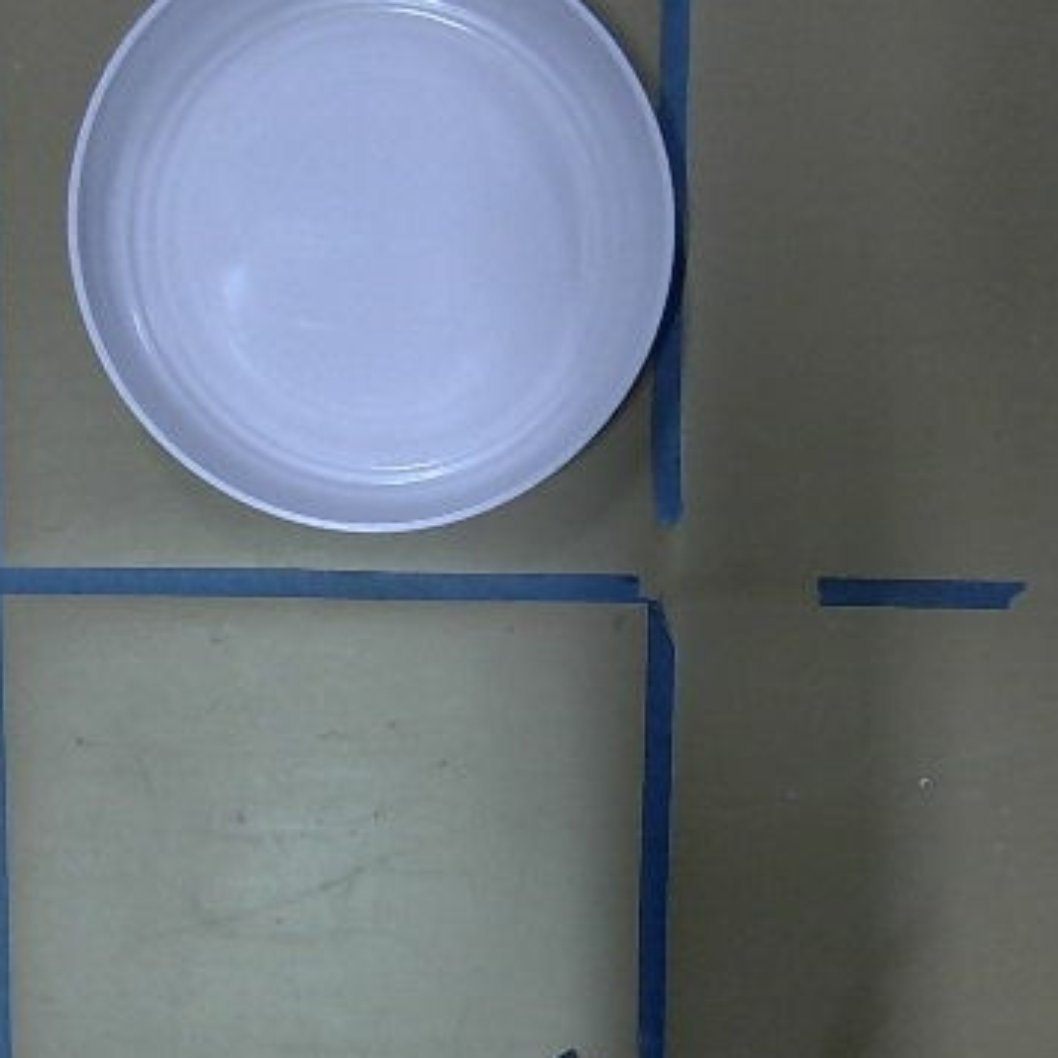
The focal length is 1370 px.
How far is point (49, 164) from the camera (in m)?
0.474
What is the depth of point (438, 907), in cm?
50.3
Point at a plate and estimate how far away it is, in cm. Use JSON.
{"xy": [372, 191], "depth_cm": 47.3}
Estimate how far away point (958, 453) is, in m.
0.490
